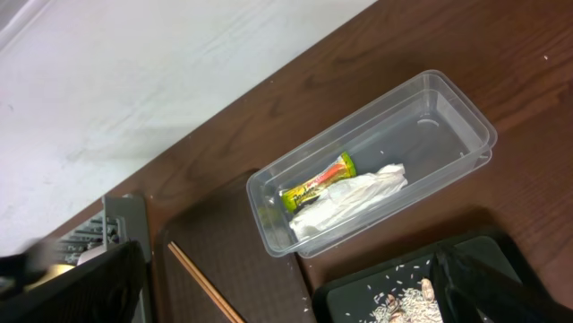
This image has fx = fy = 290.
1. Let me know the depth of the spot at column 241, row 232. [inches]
About 21.5 in from the camera.
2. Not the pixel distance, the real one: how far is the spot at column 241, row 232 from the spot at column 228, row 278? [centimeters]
Best guess: 8.4 cm.
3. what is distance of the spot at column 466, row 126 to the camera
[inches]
It's roughly 15.1 in from the lens.
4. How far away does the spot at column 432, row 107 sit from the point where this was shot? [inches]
About 17.5 in from the camera.
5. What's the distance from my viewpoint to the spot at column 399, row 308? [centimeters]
Depth: 39.2 cm.
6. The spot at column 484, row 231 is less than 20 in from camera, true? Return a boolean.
true
